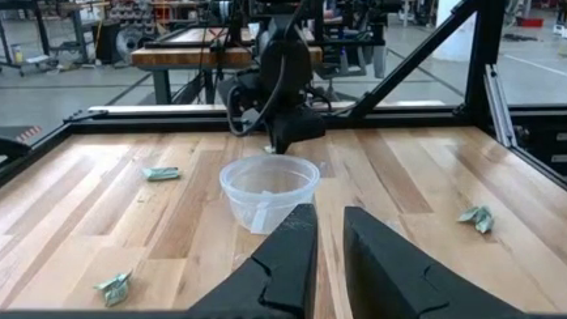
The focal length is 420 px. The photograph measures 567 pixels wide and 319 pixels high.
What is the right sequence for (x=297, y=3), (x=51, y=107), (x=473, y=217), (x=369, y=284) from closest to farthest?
(x=369, y=284), (x=473, y=217), (x=297, y=3), (x=51, y=107)

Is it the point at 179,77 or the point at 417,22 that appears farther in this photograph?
the point at 417,22

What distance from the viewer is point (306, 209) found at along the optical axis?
0.342 ft

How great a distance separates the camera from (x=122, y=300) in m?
0.361

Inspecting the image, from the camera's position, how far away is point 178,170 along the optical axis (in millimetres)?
608

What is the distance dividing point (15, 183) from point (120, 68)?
4467 mm

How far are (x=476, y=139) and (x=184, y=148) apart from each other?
1.582 feet

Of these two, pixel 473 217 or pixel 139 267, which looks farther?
pixel 473 217

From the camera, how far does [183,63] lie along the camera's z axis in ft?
4.647

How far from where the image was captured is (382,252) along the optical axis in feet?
0.259

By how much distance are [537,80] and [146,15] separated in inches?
132.85

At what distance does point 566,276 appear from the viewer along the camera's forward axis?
37.0 centimetres

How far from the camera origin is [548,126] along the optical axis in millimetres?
729

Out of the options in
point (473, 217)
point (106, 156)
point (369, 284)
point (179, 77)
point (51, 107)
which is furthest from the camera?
point (51, 107)

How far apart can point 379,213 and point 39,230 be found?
0.377 meters

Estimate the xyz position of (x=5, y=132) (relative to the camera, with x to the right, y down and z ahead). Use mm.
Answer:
(-1885, -183, 2908)

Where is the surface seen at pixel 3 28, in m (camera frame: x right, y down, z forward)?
(-2.744, -1.289, 4.179)

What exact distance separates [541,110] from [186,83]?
1.549 metres

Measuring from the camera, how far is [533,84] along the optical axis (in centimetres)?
308.2

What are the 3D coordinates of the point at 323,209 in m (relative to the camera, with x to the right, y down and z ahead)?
(0.047, 0.059, 0.496)

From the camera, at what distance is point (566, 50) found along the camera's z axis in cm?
391.3

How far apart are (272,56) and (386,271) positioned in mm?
421

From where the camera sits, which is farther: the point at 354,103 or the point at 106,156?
the point at 354,103
